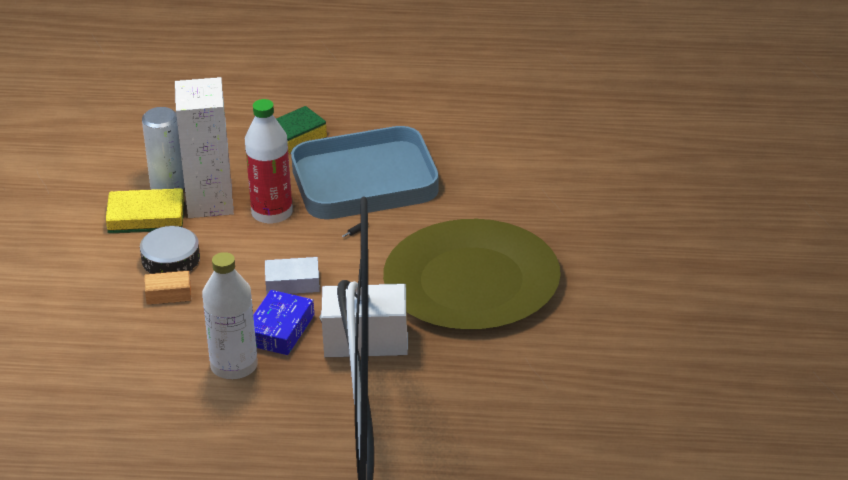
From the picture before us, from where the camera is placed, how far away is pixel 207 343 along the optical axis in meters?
3.10

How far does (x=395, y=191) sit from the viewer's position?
3324mm

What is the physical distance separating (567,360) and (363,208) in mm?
421

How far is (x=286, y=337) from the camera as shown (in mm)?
3063

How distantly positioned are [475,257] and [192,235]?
0.41m

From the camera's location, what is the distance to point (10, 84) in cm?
363.2

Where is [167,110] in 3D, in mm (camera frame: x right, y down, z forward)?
(-381, -193, 3323)

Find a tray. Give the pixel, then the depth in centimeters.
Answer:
[364,171], 341.1 centimeters

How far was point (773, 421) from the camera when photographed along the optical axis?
9.668ft

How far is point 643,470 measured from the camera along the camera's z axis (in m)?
2.88

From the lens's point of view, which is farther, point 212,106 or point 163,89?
point 163,89

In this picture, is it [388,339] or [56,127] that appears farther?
[56,127]

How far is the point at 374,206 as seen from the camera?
3.33 meters

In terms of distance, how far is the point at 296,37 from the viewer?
146.55 inches

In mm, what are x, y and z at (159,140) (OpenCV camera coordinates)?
(-392, -147, 3308)

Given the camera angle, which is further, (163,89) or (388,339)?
(163,89)

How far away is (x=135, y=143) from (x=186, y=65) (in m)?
0.23

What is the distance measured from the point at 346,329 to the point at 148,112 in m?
0.60
